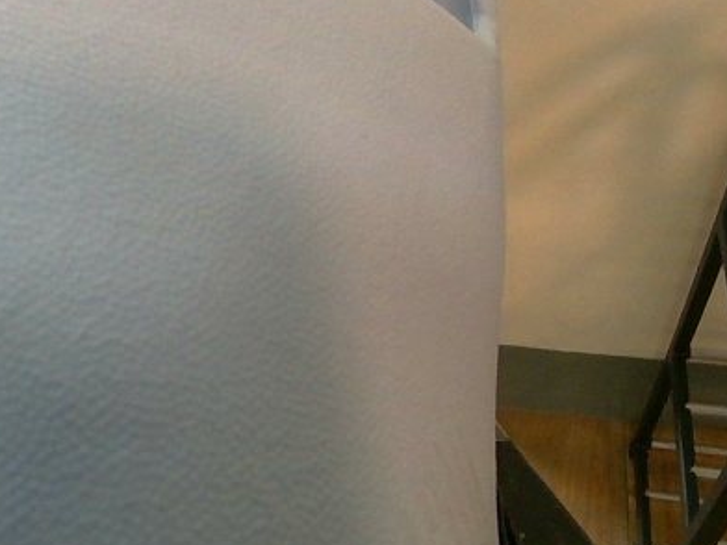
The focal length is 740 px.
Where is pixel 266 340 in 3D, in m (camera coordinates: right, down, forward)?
(-0.008, 0.006, 0.061)

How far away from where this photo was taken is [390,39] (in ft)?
0.224

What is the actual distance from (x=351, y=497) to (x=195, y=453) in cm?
1.4

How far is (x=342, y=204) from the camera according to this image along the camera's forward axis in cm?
6.4

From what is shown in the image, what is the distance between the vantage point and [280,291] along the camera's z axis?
0.062 m

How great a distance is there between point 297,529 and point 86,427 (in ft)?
0.062

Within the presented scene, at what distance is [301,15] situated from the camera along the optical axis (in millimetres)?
65

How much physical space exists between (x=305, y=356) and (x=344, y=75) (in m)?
0.025

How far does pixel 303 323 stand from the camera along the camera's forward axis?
6.2 cm

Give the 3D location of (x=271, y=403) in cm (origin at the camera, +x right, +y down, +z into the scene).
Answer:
(-0.8, 1.1, 6.1)

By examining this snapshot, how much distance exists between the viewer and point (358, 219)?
0.211 feet

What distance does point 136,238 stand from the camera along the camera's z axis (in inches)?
2.32

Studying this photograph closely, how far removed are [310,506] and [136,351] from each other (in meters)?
0.019

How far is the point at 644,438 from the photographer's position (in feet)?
2.206

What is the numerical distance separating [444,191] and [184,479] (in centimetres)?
3.4

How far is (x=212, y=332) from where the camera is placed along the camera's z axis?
0.060m

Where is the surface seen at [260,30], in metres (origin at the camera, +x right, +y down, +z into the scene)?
(-0.009, -0.021, 0.063)
